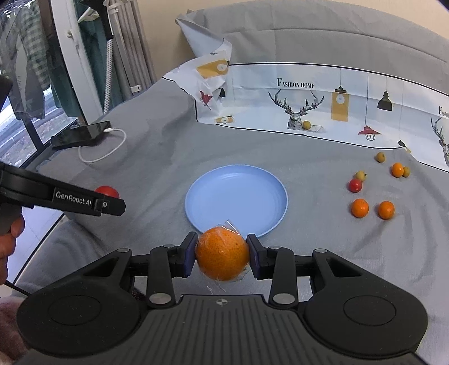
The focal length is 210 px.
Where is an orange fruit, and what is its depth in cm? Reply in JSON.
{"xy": [222, 251], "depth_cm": 11.3}
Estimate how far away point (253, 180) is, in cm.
44.9
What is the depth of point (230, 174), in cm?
46.6
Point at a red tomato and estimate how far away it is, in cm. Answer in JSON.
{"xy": [354, 186], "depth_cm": 38.8}
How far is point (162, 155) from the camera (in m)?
0.503
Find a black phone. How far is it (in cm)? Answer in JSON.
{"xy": [86, 134], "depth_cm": 37.2}
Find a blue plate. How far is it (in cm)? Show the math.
Pixel: (245, 195)
Edges: (187, 193), (287, 208)
Size in the image = sqrt((287 - 187)^2 + (208 - 193)^2) = 101 px
True size ≈ 19.6 cm
Depth = focal length * true size / size in the image = 210 * 19.6 / 101 = 40.8 cm
